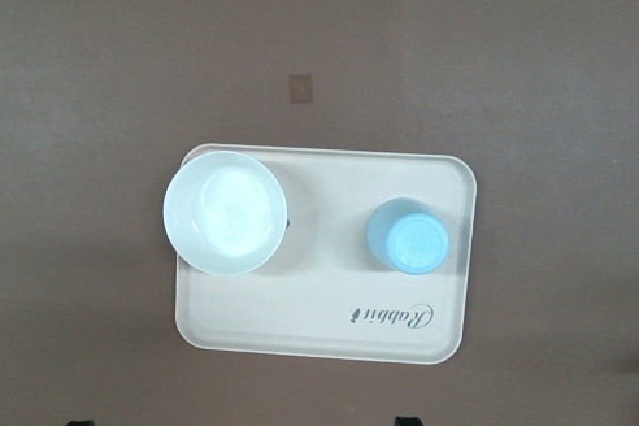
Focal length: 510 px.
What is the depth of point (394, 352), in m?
0.55
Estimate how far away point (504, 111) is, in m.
0.51
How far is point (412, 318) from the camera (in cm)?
54.0
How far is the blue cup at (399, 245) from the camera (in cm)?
44.3
